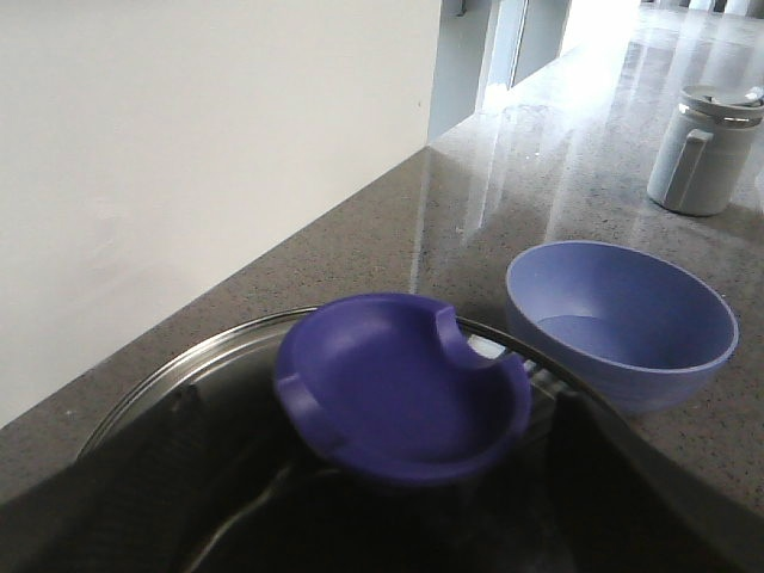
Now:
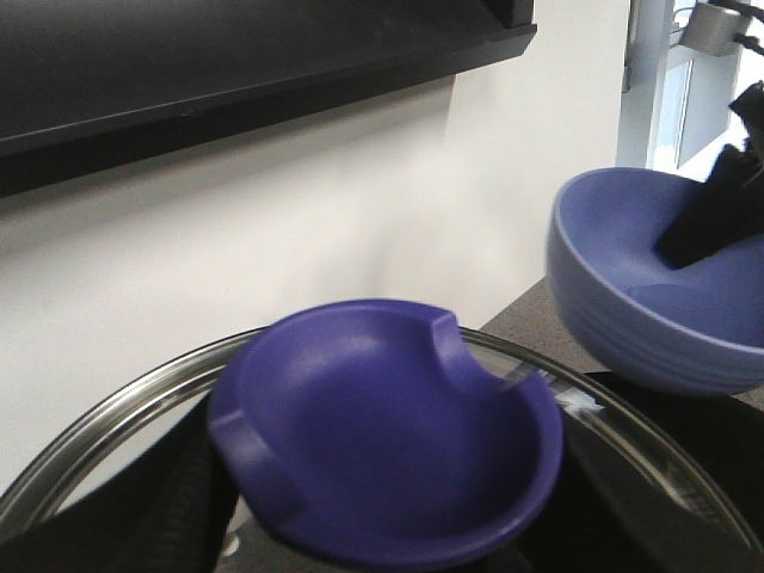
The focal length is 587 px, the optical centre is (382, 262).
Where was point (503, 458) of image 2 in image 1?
on the gripper
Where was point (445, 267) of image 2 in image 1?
[196, 172]
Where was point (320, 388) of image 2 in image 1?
moved
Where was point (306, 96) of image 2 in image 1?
out of view
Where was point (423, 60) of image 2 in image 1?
out of view
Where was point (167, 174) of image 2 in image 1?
out of view
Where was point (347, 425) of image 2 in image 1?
moved
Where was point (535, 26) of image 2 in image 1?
out of view
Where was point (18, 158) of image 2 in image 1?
out of view
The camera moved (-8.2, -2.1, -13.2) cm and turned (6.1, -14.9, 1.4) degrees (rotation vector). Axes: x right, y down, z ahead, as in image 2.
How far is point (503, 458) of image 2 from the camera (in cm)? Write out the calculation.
In image 1: it moves with the camera, so can't triangulate
Depth ≈ 10.1 cm
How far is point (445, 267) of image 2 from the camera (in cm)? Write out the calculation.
In image 1: (196, 172)
Lens distortion: small
With the camera's turn undone = (196, 172) rotated by (-6.1, 14.9, -1.4) degrees = (354, 241)
Parallax in x = 354 − 445 = -91 px
Pixels from centre = 354 − 382 = -28 px
Depth = (focal length × move right − pixels from centre × move ahead) ÷ parallax = (587 × (-8.2) − (-28) × (-13.2)) ÷ (-91) = (-4813.4 − 369.6) ÷ (-91) = -5183 ÷ (-91) = 57.0 cm
